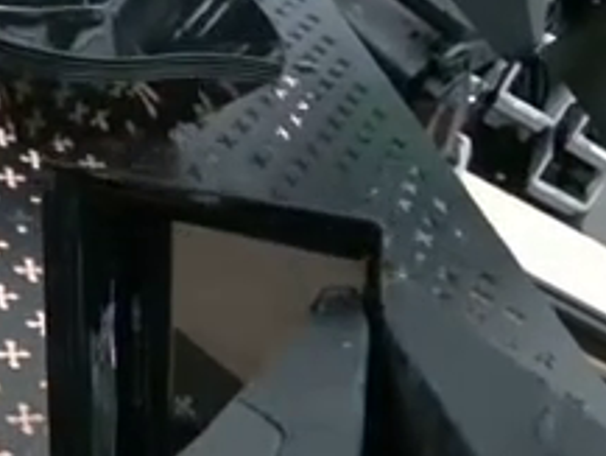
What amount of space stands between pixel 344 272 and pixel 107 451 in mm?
45

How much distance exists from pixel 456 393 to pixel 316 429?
1.4 cm

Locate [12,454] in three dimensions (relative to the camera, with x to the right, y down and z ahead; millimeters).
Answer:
(-56, 43, 174)

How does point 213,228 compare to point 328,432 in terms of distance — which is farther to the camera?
point 213,228

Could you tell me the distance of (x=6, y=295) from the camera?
0.20 m

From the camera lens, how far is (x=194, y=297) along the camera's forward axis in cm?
12.2

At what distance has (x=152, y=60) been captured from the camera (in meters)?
0.23

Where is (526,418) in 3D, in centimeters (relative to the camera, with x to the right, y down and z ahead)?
(1.7, 1.5, 7.2)

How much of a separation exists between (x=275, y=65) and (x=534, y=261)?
1.271 feet

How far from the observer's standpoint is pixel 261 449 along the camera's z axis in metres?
0.07

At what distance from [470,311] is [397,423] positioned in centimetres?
18.6

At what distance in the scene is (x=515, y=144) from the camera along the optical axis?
2096 millimetres

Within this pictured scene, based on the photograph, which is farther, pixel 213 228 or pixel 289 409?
pixel 213 228

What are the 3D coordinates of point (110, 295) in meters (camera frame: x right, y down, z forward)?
(-0.027, 0.009, 0.125)

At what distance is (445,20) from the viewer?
16.70 inches

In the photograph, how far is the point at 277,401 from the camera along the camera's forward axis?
0.07 metres

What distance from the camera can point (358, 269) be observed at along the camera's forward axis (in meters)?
0.11

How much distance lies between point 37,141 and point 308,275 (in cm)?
15.2

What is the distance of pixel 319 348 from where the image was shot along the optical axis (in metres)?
0.09
